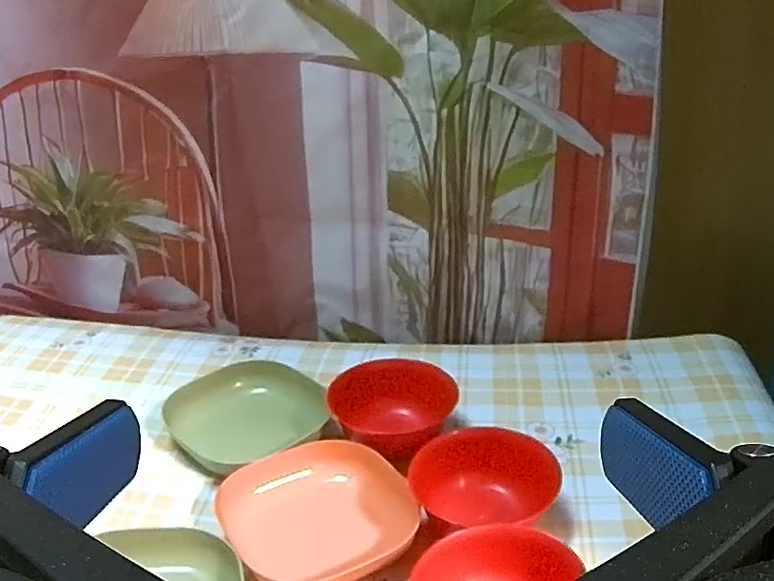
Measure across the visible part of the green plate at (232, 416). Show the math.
Physical size ≈ 14.4 cm
Edge pixels: (176, 441), (316, 382)
Size in the image = √((316 − 176)² + (441 − 382)²) = 152 px
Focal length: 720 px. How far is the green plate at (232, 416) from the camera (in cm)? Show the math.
Distance from the camera = focal length × physical size / size in the image = 720 × 14.4 / 152 = 68.2 cm
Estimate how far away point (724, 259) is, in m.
0.771
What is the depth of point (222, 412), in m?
0.667
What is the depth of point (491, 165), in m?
0.761
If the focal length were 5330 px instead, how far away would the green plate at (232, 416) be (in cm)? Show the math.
Distance from the camera = focal length × physical size / size in the image = 5330 × 14.4 / 152 = 504.9 cm
